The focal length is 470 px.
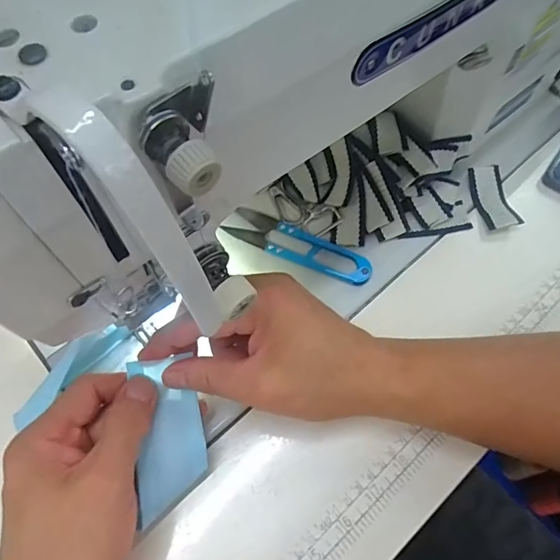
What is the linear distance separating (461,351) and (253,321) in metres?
0.130

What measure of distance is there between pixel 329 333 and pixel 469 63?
18.0 cm

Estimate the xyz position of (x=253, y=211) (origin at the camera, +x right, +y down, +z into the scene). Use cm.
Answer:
(-2.1, -5.5, 37.2)

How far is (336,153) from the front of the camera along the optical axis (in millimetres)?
376

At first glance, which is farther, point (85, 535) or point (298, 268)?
point (298, 268)

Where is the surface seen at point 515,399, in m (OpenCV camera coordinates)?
(0.133, 0.067, 0.264)

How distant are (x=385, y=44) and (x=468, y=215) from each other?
21.2 cm

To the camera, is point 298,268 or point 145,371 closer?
point 145,371

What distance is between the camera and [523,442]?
0.265 m

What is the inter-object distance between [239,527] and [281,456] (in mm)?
47

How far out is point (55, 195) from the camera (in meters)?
0.148

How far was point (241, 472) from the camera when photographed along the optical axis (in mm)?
294

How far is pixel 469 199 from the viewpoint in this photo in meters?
0.374

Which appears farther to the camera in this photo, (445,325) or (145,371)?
(445,325)

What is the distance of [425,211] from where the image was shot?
1.194 ft

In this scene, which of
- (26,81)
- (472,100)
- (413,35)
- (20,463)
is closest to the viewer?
(26,81)

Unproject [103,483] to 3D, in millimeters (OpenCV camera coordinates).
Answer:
(-84, 97, 223)

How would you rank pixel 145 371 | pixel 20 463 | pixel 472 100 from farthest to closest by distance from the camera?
pixel 472 100 → pixel 145 371 → pixel 20 463

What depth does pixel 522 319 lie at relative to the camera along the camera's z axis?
336 mm

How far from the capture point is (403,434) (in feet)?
0.994

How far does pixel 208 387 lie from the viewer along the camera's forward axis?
0.261 m

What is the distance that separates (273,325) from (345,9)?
0.146m
